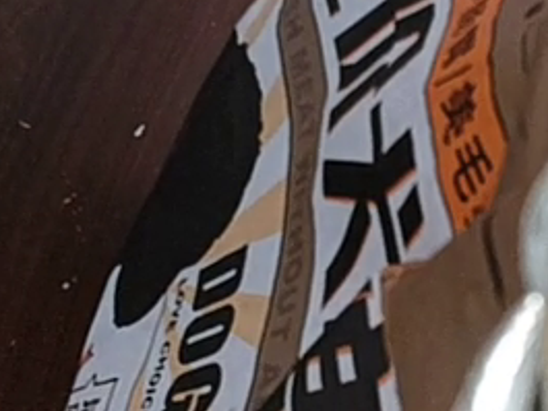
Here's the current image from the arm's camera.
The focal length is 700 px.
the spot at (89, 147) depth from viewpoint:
15.4 in
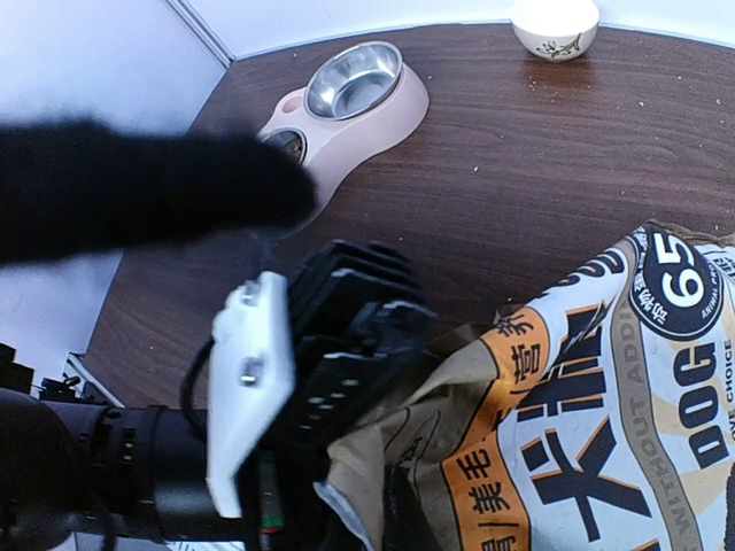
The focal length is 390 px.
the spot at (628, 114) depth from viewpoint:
13.9 in
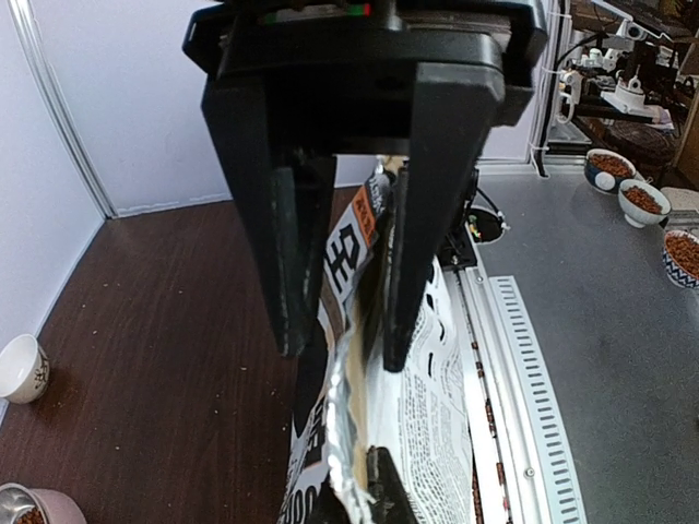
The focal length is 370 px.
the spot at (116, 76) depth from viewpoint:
22.0 in
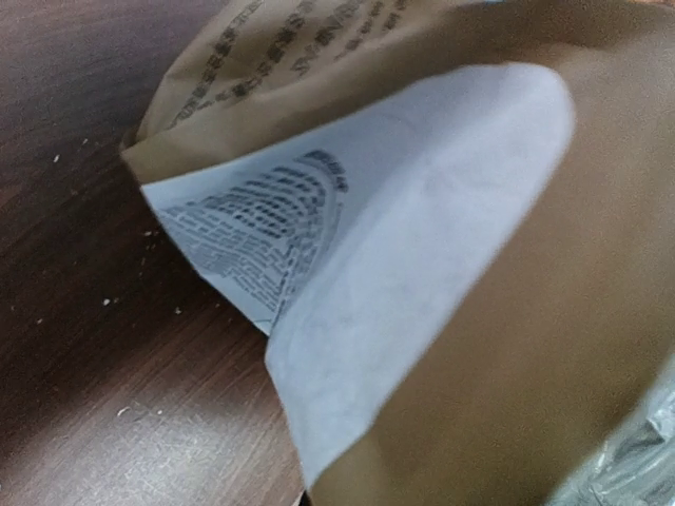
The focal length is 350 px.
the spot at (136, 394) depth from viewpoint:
6.5 in
